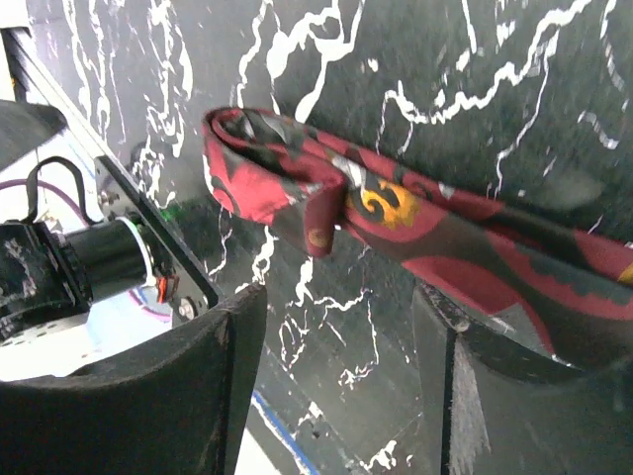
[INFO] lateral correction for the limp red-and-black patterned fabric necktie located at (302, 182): left
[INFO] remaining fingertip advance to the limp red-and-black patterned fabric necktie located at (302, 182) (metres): 0.049
